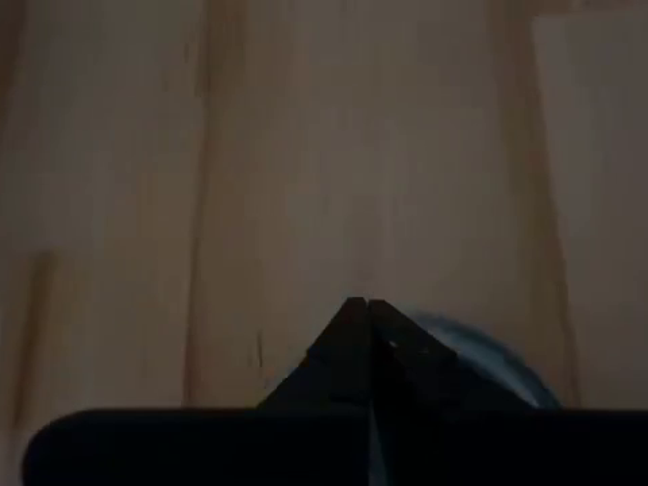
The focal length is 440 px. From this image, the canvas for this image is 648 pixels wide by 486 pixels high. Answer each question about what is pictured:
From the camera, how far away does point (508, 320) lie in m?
0.143

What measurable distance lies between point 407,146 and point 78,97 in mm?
162

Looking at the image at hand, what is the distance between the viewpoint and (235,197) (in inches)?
7.06

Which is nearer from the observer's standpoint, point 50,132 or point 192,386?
point 192,386

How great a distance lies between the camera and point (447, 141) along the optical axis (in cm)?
16.3

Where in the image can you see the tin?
(509, 373)

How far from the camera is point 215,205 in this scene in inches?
7.12

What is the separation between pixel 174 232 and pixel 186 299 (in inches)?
1.13

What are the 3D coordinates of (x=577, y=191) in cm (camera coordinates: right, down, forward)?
(8.7, -1.8, 14.7)

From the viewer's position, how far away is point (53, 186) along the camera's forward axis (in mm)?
205

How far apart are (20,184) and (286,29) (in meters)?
0.146

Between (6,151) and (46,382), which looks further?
(6,151)

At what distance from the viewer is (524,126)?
15.7 cm

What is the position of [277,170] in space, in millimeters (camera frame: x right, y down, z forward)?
(-19, -29, 177)

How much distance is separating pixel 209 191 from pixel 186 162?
0.060 ft

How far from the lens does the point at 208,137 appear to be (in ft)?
0.623

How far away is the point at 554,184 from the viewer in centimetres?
15.0

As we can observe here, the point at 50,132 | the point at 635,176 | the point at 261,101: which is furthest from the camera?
the point at 50,132
